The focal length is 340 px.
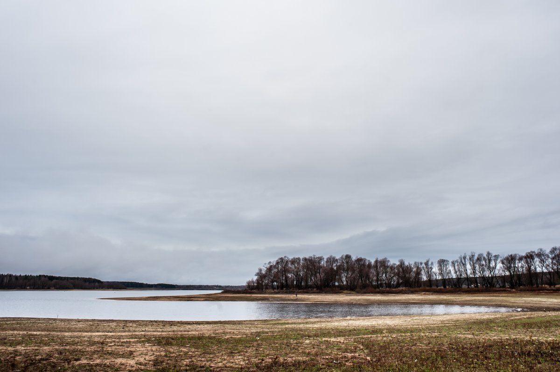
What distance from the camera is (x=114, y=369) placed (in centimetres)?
1350

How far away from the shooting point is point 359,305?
69.9m

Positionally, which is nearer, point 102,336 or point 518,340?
point 518,340

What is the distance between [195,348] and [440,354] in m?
11.7

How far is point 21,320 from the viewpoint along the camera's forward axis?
33.7 meters

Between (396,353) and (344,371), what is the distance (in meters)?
4.04

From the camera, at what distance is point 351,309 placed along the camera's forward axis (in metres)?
60.8

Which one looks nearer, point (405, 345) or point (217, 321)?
point (405, 345)

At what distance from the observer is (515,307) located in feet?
178

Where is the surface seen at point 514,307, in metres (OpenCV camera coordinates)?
(37.23, 19.19, 54.25)

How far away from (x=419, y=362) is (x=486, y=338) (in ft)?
26.2

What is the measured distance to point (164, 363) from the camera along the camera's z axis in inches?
565

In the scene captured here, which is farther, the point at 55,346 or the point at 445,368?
the point at 55,346

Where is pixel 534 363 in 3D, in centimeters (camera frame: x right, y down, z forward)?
(947, 660, 1276)

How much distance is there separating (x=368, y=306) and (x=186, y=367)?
58714 millimetres

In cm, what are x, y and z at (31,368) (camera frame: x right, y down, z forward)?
(-959, 707, 1324)

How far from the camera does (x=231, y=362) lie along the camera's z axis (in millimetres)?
14516

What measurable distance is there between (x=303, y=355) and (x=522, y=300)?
225 feet

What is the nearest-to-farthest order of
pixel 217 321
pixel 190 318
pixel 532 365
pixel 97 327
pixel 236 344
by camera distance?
1. pixel 532 365
2. pixel 236 344
3. pixel 97 327
4. pixel 217 321
5. pixel 190 318

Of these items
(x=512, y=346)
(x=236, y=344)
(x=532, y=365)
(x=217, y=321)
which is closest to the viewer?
(x=532, y=365)

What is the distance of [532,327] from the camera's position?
22375 mm

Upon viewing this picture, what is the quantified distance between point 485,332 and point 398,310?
1410 inches

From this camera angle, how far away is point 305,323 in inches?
1289
